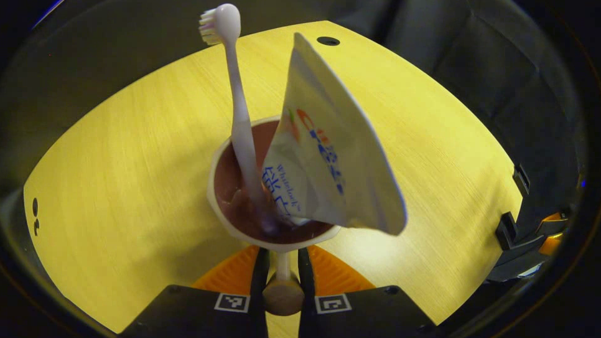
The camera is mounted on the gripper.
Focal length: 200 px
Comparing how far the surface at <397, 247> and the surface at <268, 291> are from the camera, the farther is the surface at <397, 247>.
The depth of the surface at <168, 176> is 21.1 cm.
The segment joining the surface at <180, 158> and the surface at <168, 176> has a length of 3.1 cm.
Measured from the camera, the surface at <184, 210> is 19.7 cm away.
